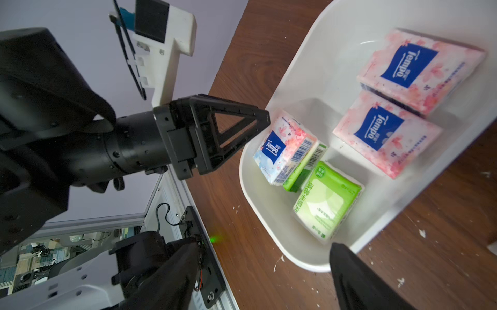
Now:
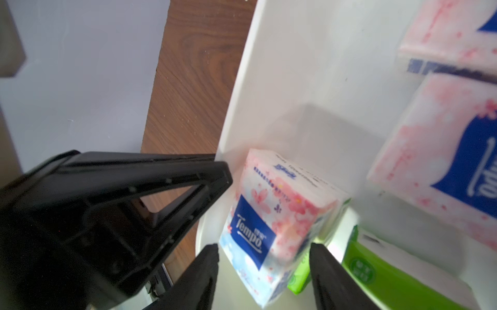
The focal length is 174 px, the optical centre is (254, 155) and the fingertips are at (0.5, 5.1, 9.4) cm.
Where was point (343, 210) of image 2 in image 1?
[320, 150]
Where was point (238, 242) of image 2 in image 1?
[265, 153]
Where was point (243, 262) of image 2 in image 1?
[265, 162]
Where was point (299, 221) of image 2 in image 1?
[297, 139]
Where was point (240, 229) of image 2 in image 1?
[268, 146]
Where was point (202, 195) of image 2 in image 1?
[254, 125]
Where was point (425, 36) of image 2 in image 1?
[364, 74]
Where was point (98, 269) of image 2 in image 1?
[206, 145]
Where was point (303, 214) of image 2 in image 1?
[299, 136]
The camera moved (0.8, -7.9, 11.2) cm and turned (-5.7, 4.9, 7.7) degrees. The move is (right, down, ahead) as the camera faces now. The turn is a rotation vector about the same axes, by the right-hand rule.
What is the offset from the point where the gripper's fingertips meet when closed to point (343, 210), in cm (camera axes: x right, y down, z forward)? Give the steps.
In image 1: (320, 150)
Lens distortion: small
With the camera's turn undone = (320, 150) rotated by (5.7, -4.9, -7.7) degrees = (302, 125)
Shift in y = 125 − 210 = -85 px
Pixels from centre = 125 − 155 = -30 px
Depth = (focal length × move down − pixels from centre × move ahead) ÷ shift = (174 × (-7.9) − (-30) × 11.2) ÷ (-85) = (-1374.6 − (-336)) ÷ (-85) = -1038.6 ÷ (-85) = 12.2 cm
Right of the camera ≈ 6.2 cm
Down from the camera ≈ 3.5 cm
Offset = (right, down, depth) − fingertips = (6.2, 3.5, 12.2) − (0.5, 5.1, 9.4) = (5.7, -1.6, 2.8) cm
Is that point where the fingertips would close? no
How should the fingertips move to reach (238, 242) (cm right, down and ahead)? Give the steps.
In image 1: (265, 153)
Lens distortion: small
With the camera's turn undone = (265, 153) rotated by (5.7, -4.9, -7.7) degrees = (249, 135)
Shift in y = 135 − 242 = -107 px
Pixels from centre = 135 − 155 = -20 px
Depth = (focal length × move down − pixels from centre × move ahead) ÷ shift = (174 × (-7.9) − (-20) × 11.2) ÷ (-107) = (-1374.6 − (-224)) ÷ (-107) = -1150.6 ÷ (-107) = 10.8 cm
Right of the camera ≈ -1.0 cm
Down from the camera ≈ 5.0 cm
Offset = (right, down, depth) − fingertips = (-1.0, 5.0, 10.8) − (0.5, 5.1, 9.4) = (-1.5, -0.1, 1.4) cm
Is that point where the fingertips would close? maybe
